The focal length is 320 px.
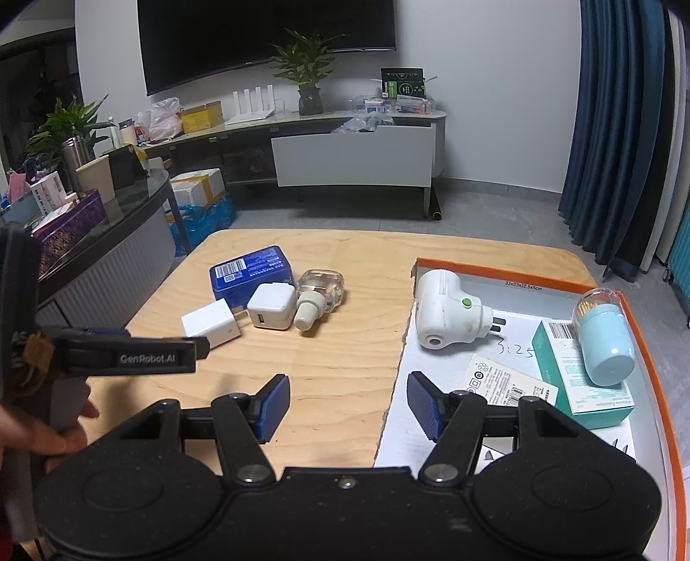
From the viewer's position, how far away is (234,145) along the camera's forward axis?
4.152 feet

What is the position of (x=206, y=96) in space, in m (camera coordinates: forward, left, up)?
(1.366, 0.776, 1.134)

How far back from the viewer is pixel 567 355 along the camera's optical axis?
21.6 centimetres

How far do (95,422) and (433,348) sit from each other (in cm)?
32.6

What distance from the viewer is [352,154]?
1.088 m

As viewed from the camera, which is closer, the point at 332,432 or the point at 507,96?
the point at 332,432

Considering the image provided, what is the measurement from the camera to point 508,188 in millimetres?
1486

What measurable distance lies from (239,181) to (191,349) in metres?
1.364

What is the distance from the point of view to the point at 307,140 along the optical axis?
1.073 metres

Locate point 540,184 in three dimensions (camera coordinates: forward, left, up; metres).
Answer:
(1.421, -1.035, 0.637)

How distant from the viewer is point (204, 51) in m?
1.152

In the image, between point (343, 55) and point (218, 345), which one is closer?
point (218, 345)

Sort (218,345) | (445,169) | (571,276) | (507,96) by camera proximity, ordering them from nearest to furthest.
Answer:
1. (218,345)
2. (571,276)
3. (507,96)
4. (445,169)

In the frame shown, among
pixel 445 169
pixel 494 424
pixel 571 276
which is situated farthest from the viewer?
pixel 445 169

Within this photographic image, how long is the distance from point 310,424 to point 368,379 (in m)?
0.061

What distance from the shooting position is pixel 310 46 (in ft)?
3.307

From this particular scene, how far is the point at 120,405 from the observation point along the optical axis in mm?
237

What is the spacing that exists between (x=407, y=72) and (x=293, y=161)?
0.669 meters

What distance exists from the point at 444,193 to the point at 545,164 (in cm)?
59.6

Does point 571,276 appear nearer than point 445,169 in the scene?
Yes

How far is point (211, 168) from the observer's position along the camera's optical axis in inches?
51.39

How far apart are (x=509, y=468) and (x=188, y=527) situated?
0.061 meters

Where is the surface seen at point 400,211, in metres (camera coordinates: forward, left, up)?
(1.388, -0.236, 0.410)
